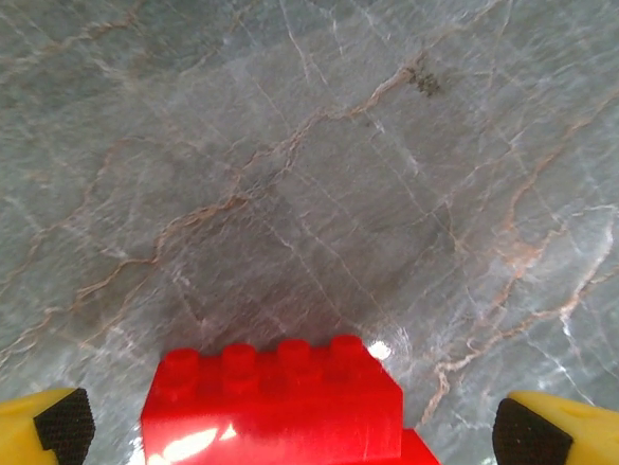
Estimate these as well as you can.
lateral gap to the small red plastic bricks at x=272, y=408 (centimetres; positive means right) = -0.5
